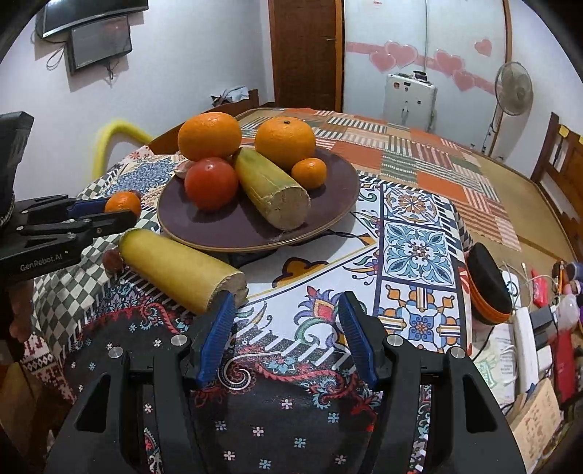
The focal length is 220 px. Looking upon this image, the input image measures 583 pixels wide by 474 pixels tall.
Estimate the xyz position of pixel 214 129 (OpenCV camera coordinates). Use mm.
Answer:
(-61, -98, 172)

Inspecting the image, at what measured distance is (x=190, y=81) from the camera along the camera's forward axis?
1308 millimetres

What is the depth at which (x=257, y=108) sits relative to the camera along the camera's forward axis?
47.59 inches

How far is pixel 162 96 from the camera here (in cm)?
114.4

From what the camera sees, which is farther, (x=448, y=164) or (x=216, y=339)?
(x=448, y=164)

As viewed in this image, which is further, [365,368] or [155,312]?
[155,312]

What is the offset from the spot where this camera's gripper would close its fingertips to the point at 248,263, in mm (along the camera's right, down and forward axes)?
(-28, -21, 36)

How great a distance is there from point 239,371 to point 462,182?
860mm

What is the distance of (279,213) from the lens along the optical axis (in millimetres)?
153

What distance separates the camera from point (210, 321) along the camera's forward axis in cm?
8.5

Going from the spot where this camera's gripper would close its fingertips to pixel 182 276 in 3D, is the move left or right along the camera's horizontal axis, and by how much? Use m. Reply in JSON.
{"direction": "left", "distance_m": 0.060}

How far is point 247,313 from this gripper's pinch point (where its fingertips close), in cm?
2.7

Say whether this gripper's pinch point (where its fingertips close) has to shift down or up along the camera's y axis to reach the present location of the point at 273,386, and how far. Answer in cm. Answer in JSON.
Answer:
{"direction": "down", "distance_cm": 4.2}

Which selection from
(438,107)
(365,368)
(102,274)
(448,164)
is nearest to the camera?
(365,368)

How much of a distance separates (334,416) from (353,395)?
0.016 meters

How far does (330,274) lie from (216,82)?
83.28 inches

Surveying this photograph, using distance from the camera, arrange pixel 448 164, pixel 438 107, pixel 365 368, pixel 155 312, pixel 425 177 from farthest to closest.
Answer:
1. pixel 438 107
2. pixel 448 164
3. pixel 425 177
4. pixel 155 312
5. pixel 365 368

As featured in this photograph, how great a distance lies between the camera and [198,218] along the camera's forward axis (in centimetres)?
18.9

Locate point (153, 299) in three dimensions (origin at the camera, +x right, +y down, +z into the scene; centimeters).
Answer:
(-9.6, 4.2, 14.3)

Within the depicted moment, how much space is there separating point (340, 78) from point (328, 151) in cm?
186.3

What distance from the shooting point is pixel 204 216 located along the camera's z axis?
7.53 inches

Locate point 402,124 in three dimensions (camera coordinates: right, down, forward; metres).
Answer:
(0.853, -0.847, 1.308)

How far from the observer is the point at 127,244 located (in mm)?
142

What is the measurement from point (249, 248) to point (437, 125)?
2.102 metres

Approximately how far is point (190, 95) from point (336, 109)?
1.264m

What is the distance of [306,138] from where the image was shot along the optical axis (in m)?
0.211
